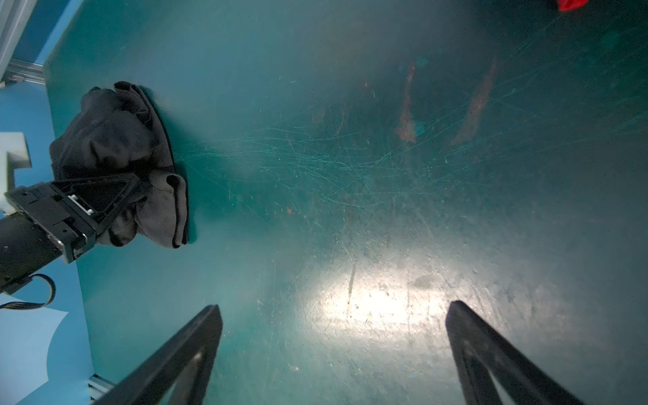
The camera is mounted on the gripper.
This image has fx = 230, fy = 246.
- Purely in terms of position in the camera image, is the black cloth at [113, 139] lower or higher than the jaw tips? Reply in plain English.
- In the camera image, the black cloth at [113, 139] appears higher than the jaw tips.
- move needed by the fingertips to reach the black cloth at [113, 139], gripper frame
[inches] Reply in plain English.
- 10.4 in left, 0.5 in up and 8.9 in forward from the fingertips.
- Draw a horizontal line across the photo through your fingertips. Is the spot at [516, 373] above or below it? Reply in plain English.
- In the photo, the spot at [516, 373] is below the fingertips.
